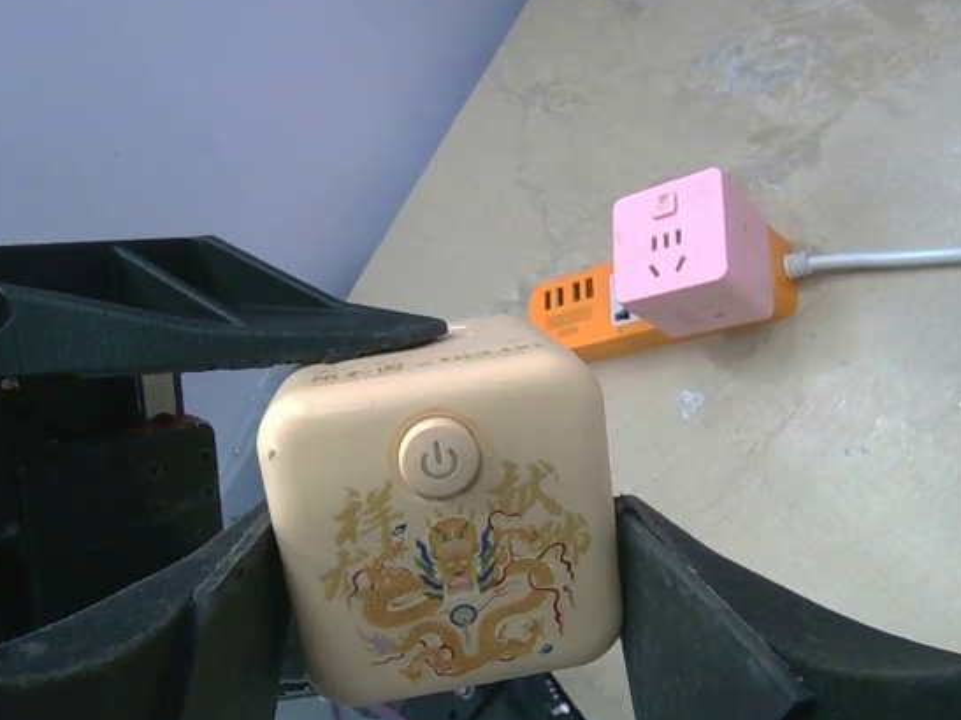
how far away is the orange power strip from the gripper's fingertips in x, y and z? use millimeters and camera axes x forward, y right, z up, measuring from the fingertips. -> 321, 71, 68
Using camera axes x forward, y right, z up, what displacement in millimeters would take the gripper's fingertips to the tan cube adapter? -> -31, -3, 17
